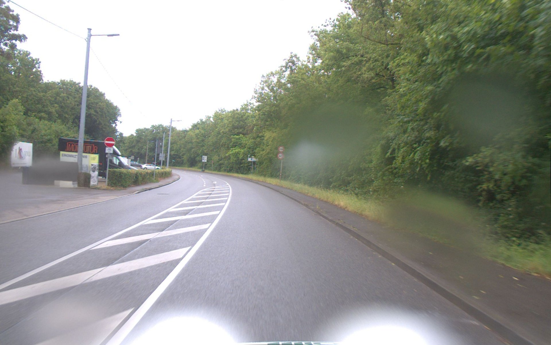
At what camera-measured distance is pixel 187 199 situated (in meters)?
23.8

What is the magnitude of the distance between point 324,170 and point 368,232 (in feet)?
72.3

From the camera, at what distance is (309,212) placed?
1780 centimetres

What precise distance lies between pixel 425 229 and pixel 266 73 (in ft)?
218

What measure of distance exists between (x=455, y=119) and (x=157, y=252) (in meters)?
6.93

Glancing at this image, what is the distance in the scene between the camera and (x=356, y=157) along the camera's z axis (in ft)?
76.9

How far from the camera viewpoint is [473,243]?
8.99 metres

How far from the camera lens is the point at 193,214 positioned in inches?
624

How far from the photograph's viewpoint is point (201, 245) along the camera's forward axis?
9598 mm

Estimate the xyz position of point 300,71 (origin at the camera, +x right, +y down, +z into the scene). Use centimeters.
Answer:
(212, -971, 4824)

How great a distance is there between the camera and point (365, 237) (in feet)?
34.1

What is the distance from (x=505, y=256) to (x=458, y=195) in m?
6.00

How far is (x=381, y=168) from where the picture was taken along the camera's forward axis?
1959 centimetres

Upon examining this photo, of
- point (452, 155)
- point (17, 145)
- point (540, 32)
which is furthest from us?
point (17, 145)

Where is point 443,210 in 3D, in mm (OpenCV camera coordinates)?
(4998, 1167, 14128)

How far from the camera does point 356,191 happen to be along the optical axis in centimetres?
2251

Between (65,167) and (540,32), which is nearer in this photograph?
(540,32)

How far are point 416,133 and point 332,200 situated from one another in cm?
876

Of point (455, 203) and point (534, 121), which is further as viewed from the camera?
point (455, 203)

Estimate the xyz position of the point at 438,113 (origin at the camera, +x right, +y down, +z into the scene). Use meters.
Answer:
(3.49, -1.17, 10.20)

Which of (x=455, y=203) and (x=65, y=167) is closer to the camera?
(x=455, y=203)

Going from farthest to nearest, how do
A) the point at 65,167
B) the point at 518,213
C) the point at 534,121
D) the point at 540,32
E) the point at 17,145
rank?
1. the point at 17,145
2. the point at 65,167
3. the point at 518,213
4. the point at 534,121
5. the point at 540,32

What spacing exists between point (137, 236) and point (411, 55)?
28.8 ft
